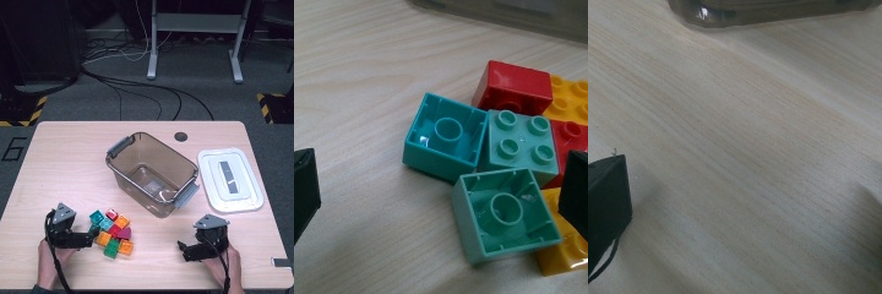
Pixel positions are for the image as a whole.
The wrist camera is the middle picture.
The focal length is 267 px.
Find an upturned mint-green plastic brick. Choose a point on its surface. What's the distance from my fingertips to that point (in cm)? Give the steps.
Where the fingertips would meet: at (437, 164), depth ≈ 11.4 cm
Upturned mint-green plastic brick: at (503, 214), depth ≈ 11.0 cm
Ahead = object depth − fingertip depth = 11.0 − 11.4 = -0.4 cm
Right of the fingertips ≈ 2.7 cm
Down from the fingertips ≈ 2.1 cm
Total distance = √(ahead² + right² + down²) = √((-0.4)² + 2.7² + 2.1²) = 3.4 cm
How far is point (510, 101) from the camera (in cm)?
13.1
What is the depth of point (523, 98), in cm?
12.7
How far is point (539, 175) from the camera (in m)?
0.119
